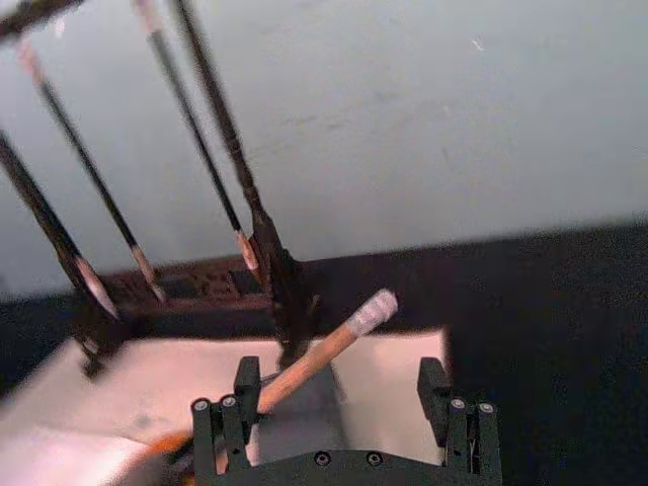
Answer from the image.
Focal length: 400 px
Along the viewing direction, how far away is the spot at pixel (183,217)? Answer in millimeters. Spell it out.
Five hundred seventy-two millimetres
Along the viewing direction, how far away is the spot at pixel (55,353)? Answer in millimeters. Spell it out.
Five hundred thirty-four millimetres
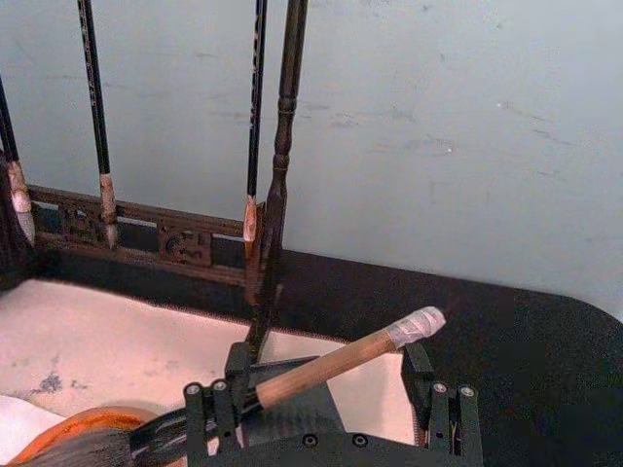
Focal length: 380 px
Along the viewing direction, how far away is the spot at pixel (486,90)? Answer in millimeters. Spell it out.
Three hundred eighty-five millimetres
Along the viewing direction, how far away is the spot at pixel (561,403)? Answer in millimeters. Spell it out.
Three hundred fifteen millimetres
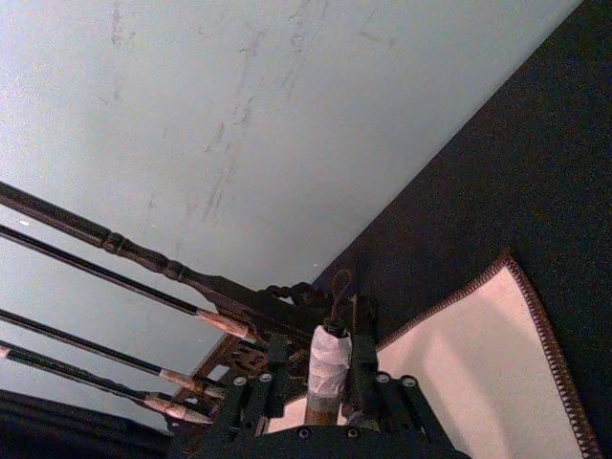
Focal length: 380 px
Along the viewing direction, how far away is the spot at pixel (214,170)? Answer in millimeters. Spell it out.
Three hundred eighty-nine millimetres
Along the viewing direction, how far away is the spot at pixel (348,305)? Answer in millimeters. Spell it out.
Three hundred ten millimetres
